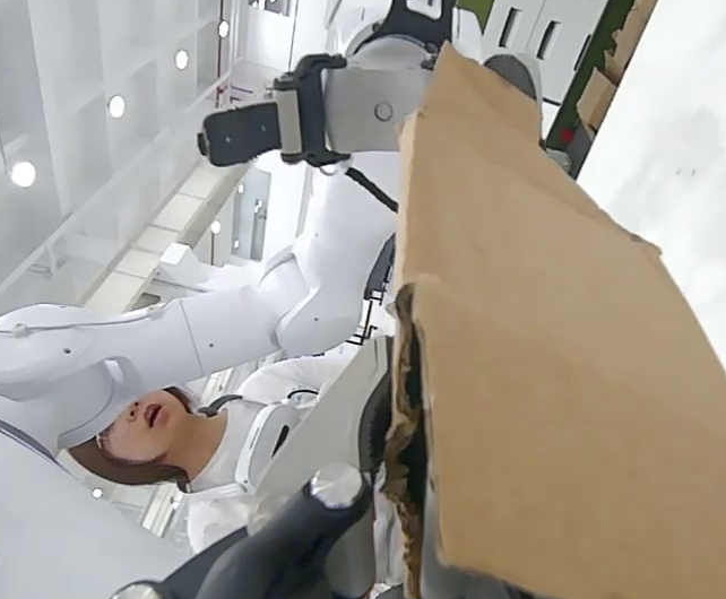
**Depth of point (146,215) from the viewer (metres)?**
6.1 metres.

**Which is at less depth: point (425,166) or point (717,166)?**
Point (425,166).

**Which one's further back, point (166,105) or point (23,268)?**
Point (166,105).

**How much more depth does point (8,248) have than point (607,451) (metres)?**
4.6 metres.

